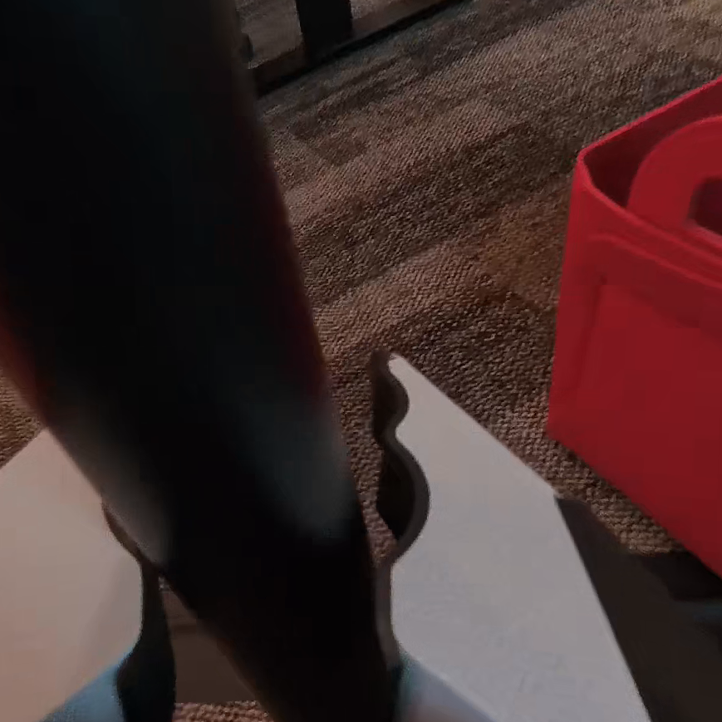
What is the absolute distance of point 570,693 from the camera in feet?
0.223

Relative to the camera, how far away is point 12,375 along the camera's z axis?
0.173 ft

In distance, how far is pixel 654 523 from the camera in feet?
1.830

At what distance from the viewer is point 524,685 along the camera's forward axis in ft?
0.224

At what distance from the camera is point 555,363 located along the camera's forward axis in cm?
55.2

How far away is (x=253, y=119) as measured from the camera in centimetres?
5.1

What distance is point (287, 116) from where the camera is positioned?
1149mm
